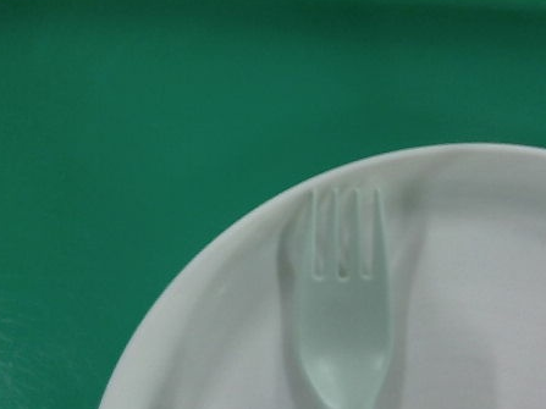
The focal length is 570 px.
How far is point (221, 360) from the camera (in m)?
0.133
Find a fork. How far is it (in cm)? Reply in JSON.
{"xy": [341, 307], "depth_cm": 13.1}
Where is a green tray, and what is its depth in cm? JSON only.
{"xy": [154, 59], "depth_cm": 14.0}
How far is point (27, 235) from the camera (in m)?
0.142
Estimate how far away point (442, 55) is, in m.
0.138
